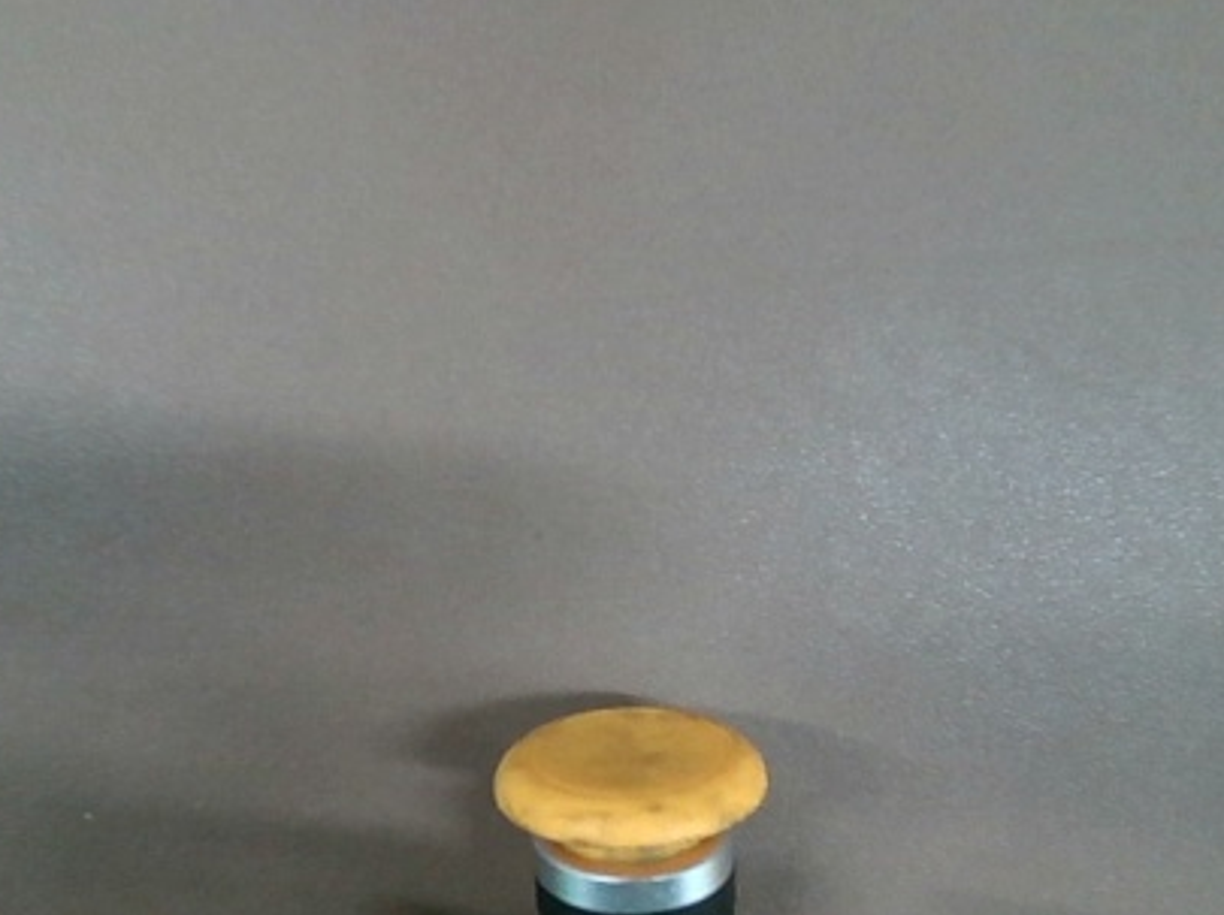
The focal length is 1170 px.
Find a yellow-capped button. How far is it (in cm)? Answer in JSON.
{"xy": [618, 783], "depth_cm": 16.3}
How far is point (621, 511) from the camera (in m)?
0.196
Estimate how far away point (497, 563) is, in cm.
19.7
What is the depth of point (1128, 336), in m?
0.193
